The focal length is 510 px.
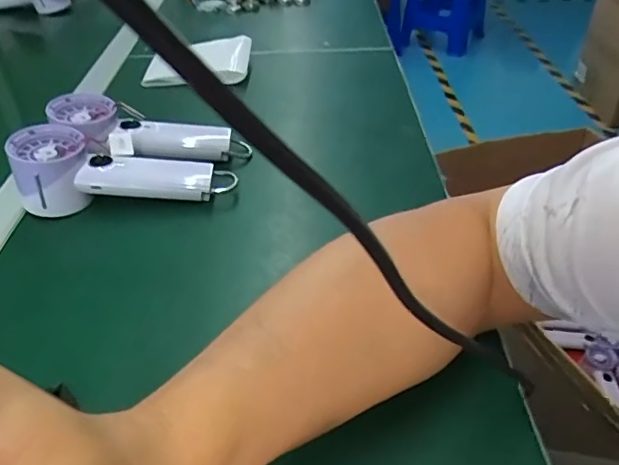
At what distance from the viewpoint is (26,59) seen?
1.253 m

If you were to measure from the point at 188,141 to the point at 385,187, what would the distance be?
24.5 cm

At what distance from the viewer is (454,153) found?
1.122 m

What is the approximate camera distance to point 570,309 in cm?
26.9

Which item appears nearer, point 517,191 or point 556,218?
point 556,218

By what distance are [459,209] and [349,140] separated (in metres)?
0.322

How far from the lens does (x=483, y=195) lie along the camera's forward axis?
0.316 metres

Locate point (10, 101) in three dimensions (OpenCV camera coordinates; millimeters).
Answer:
(-762, -333, 1292)

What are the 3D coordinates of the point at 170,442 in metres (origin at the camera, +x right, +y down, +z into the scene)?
(-0.045, 0.068, 0.163)

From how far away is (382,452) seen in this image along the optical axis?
0.282 meters

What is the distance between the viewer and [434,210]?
29.7 cm

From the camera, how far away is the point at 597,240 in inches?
9.46

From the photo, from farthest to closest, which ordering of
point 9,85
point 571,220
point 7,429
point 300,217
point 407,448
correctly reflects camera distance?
point 9,85 → point 300,217 → point 407,448 → point 571,220 → point 7,429

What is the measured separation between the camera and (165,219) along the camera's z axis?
48.2 cm

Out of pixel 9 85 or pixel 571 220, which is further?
pixel 9 85

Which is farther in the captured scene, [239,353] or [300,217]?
[300,217]

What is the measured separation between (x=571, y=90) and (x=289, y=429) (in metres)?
2.820

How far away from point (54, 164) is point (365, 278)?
317 millimetres

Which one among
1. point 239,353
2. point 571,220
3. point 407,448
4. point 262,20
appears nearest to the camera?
point 239,353

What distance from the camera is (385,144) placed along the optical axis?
58.5cm

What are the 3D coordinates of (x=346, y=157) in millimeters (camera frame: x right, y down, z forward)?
(45, -91, 619)

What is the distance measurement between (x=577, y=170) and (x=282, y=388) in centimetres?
19.2

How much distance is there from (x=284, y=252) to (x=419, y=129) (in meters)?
0.232
